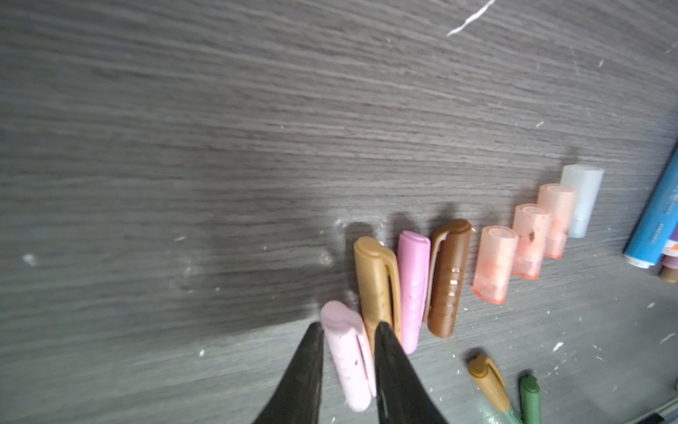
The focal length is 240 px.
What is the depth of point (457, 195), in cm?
11.1
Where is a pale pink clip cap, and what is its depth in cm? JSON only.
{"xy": [342, 324], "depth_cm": 9.6}
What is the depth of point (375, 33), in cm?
7.9
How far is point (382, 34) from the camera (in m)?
0.08
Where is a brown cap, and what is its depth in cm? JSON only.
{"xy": [450, 237], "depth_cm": 10.5}
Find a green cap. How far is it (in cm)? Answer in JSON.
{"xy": [530, 399], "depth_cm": 18.5}
